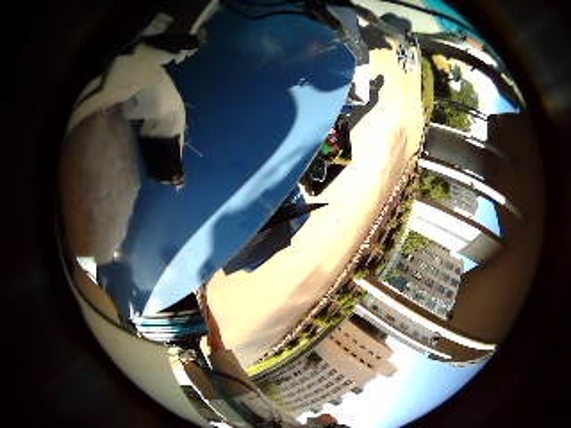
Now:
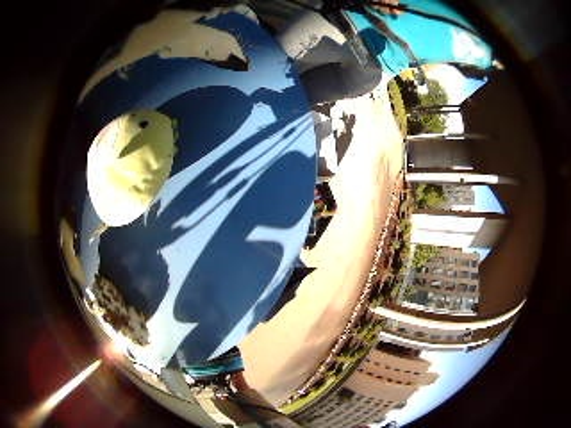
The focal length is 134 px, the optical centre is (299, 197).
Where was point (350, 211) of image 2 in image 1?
[359, 173]
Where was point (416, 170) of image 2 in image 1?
[430, 158]
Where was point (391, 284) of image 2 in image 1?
[378, 261]
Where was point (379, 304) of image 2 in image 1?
[363, 276]
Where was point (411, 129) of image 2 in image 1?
[435, 117]
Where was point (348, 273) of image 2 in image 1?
[343, 238]
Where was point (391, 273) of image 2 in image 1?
[381, 250]
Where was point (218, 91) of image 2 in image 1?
out of view
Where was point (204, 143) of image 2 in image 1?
out of view
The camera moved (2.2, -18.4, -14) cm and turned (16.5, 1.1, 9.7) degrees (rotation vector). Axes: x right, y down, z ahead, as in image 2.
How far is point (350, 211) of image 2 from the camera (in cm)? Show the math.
Match in image 1: (359, 173)
Lens distortion: small
Without the rotation = (359, 173) rotated by (-16.5, -1.1, -9.7) degrees = (353, 202)
Disparity in y = 202 - 211 = -9 px, too small to triangulate
Depth by eye ≈ 229.1 cm
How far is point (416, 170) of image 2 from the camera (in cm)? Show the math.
Match in image 1: (430, 158)
Lens distortion: too large to triangulate
Depth by eye ≈ 626.1 cm
